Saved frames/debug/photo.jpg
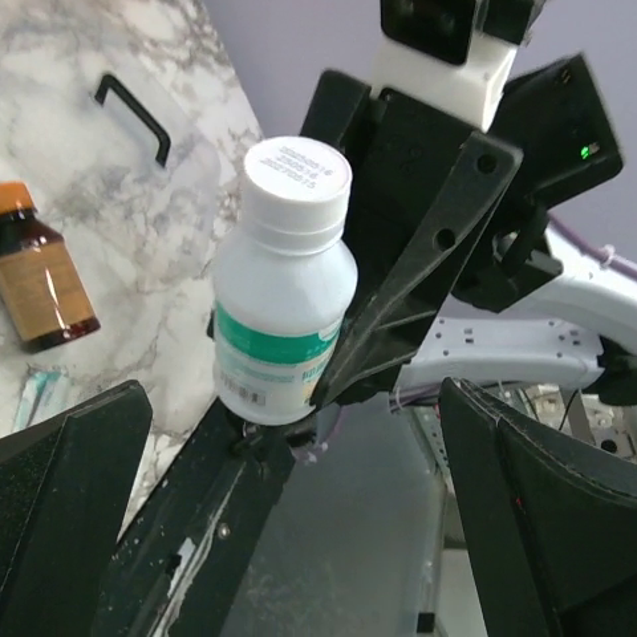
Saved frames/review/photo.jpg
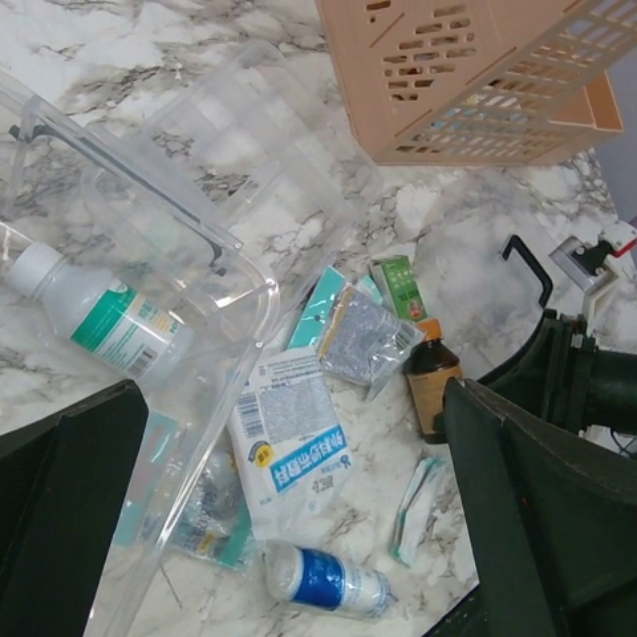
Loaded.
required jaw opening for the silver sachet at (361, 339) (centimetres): 6.5
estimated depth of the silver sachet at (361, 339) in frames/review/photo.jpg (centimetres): 40.1
